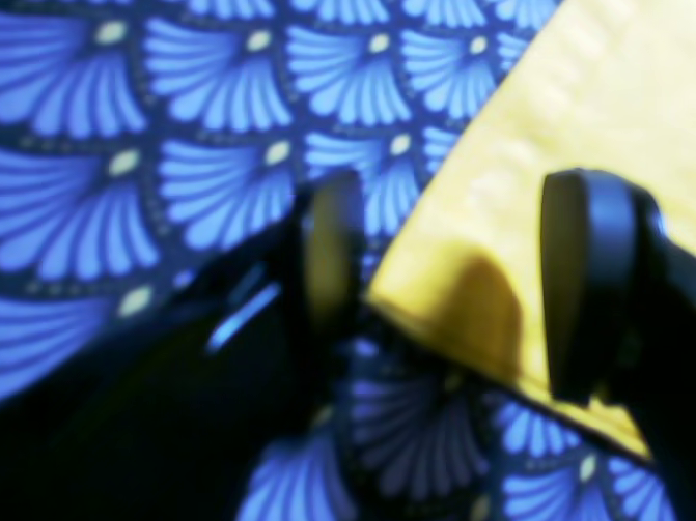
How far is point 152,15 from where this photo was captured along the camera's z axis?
0.418 ft

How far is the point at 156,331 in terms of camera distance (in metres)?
0.076

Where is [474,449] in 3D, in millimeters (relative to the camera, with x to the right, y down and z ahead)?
(27, 40, 118)

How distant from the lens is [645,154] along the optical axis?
0.146m

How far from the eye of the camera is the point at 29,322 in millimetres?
107

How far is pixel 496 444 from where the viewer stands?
11.9cm

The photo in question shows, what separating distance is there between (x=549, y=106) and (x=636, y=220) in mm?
71

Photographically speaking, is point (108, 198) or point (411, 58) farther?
point (411, 58)

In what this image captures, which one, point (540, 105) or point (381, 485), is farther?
point (540, 105)

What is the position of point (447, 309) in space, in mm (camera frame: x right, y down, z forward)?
(22, 11, 121)

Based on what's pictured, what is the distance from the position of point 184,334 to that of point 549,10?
0.140 metres

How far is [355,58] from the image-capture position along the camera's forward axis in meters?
0.137

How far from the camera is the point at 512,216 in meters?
0.131

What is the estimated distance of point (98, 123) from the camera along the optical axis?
11.9 cm

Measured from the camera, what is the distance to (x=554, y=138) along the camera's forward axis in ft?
0.462

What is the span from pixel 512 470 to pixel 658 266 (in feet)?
0.196

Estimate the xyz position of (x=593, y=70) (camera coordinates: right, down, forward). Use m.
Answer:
(0.070, -0.055, 0.150)

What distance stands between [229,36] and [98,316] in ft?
0.215

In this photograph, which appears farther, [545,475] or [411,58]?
[411,58]
